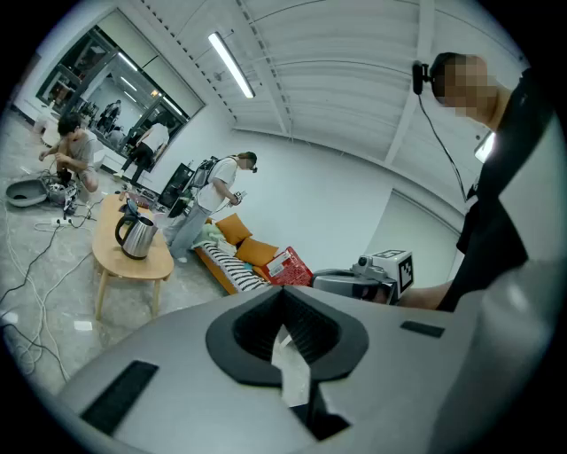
Judging by eye, pixel (361, 217) is 1.77 meters from the camera.
Between pixel (270, 158) and pixel (245, 135), the one that comes first in depth is pixel (270, 158).
Along the camera's viewing axis, pixel (298, 117) is 2.12 meters out.
From where the picture was taken, pixel (269, 106) is about 2.18 meters away.
The camera's distance to pixel (266, 170) comes out to 2.52 meters.
The image puts pixel (302, 204) at a depth of 2.12 meters.
Between pixel (298, 117) and pixel (269, 106), the distance is 0.66 meters.
